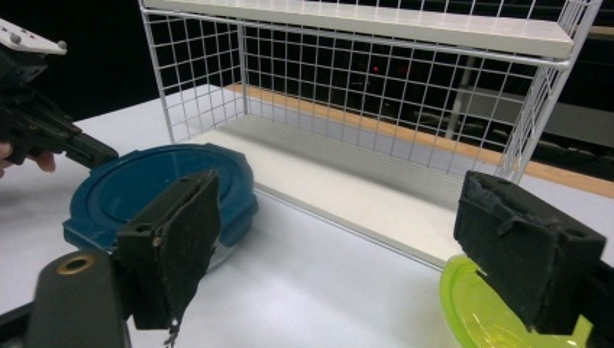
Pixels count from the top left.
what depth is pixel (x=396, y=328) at approx. 239 millimeters
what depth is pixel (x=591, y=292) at approx. 63 millimeters
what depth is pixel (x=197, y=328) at approx. 233 millimeters
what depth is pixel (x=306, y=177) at approx. 387 millimeters
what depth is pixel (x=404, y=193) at approx. 363 millimeters
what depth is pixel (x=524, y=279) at approx. 72 millimeters
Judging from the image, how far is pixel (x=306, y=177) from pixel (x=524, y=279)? approx. 319 millimeters
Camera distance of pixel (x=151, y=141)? approx. 485 millimeters
